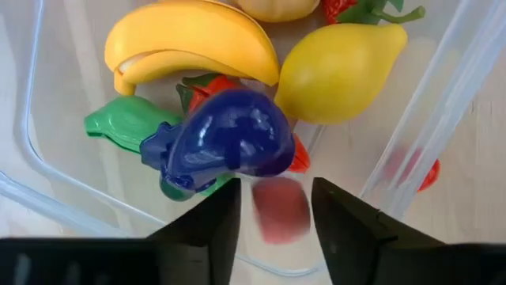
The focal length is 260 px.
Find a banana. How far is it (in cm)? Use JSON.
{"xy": [179, 35], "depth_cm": 12.2}
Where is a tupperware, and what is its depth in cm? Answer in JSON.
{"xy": [74, 178], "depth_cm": 18.3}
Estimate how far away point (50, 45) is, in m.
0.164
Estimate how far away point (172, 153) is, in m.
0.112
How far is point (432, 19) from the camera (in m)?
0.133
